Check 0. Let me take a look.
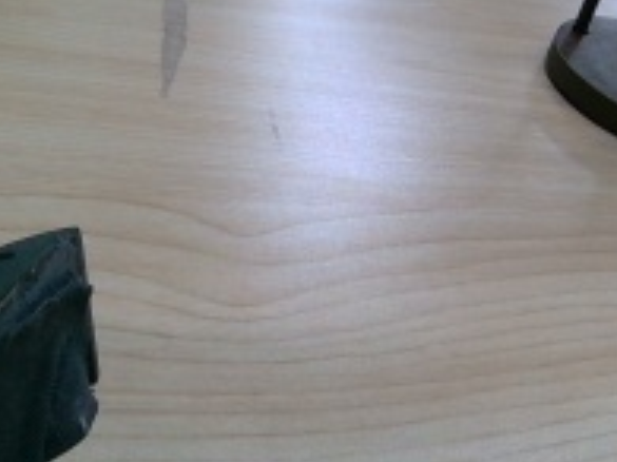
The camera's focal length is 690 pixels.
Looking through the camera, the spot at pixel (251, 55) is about 26.0 centimetres away.
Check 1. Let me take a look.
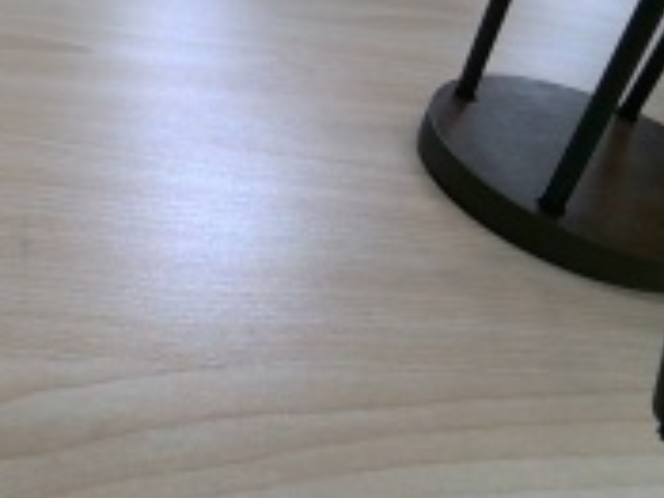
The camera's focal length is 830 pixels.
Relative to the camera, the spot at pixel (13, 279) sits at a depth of 17.6 centimetres.
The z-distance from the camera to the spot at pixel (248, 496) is 15.2 centimetres.
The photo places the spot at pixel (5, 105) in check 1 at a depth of 23.3 centimetres.
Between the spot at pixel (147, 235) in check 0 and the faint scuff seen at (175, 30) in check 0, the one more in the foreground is the spot at pixel (147, 235) in check 0.
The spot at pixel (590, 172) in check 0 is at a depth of 24.2 centimetres.
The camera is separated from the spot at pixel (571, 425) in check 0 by 15.5 centimetres.
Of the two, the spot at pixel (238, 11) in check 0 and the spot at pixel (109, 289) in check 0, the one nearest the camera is the spot at pixel (109, 289) in check 0.
